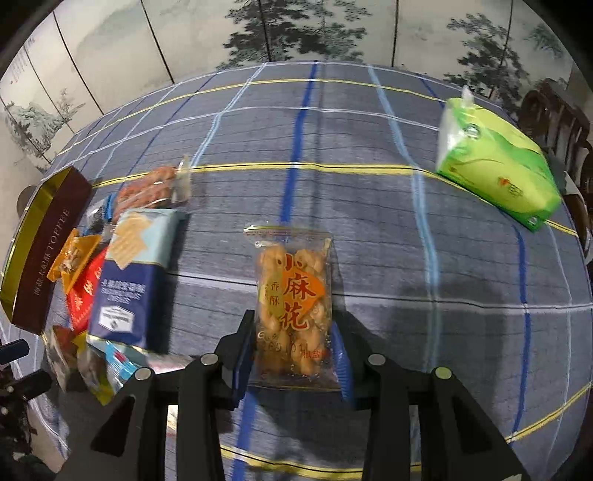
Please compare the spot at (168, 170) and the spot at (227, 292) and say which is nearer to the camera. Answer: spot at (227, 292)
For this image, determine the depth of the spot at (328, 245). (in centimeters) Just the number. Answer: 14.0
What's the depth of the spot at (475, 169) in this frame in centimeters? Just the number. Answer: 13.1
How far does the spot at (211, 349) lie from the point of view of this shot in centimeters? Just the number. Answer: 12.4
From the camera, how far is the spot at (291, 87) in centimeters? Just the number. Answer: 26.4
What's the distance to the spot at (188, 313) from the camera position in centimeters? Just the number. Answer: 13.6
